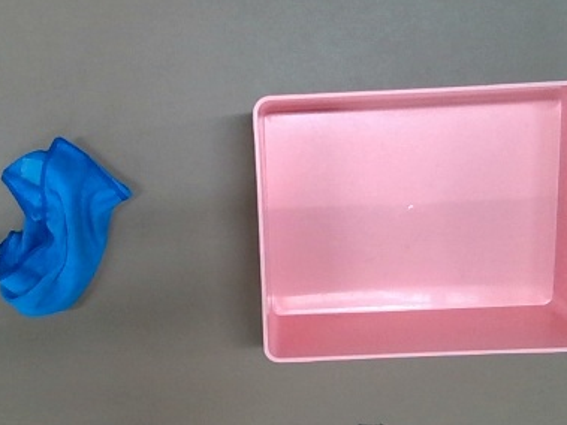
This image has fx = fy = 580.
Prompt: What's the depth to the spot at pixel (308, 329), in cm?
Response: 60.3 cm.

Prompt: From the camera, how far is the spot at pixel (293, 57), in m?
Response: 0.589 m.

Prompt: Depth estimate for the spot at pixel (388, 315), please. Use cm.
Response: 63.3 cm.

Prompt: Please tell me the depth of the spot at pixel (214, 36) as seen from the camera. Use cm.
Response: 58.2 cm.

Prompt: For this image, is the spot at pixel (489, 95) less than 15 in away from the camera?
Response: No.

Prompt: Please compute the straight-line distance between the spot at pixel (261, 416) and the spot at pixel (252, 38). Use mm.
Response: 412 mm.

